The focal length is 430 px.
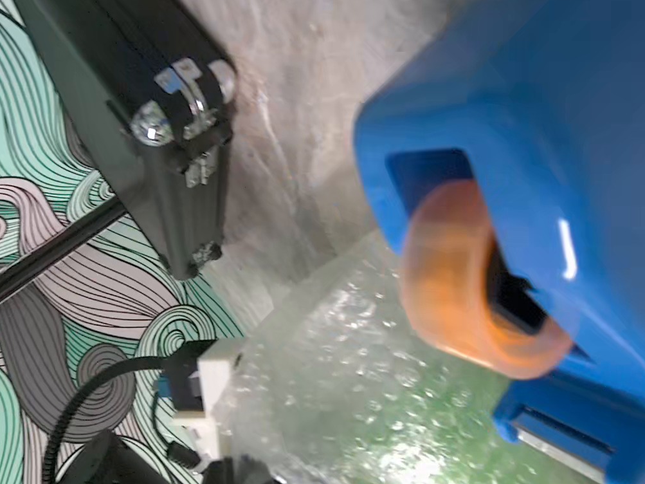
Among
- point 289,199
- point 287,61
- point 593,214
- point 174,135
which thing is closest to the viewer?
point 593,214

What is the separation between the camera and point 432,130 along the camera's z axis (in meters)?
0.085

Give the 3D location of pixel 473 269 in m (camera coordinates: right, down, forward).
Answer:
(0.027, 0.005, 0.090)

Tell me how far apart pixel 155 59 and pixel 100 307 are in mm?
612

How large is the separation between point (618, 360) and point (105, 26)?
0.242 metres

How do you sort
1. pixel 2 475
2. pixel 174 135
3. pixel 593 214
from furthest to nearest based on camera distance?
pixel 2 475
pixel 174 135
pixel 593 214

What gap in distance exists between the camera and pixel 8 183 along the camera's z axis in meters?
0.506

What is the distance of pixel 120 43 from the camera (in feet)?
0.692

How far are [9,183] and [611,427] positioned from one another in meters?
0.631

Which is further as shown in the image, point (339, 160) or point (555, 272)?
point (339, 160)

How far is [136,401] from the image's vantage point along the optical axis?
0.663m

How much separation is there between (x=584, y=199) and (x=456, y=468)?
0.135m

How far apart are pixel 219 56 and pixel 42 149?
1.384ft

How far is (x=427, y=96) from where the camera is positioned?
85 millimetres

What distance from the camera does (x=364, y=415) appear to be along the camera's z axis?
7.28 inches

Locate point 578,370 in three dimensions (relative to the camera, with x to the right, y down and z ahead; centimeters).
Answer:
(5.6, 2.7, 11.4)

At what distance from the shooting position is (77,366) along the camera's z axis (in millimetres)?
671

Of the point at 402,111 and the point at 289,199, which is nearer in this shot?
the point at 402,111

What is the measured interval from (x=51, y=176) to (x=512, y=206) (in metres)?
0.642

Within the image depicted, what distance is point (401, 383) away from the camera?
17.9 centimetres

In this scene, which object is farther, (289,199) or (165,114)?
(289,199)

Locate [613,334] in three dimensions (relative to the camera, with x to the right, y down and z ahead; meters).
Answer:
(0.049, 0.015, 0.089)

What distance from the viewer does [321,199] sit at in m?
0.236
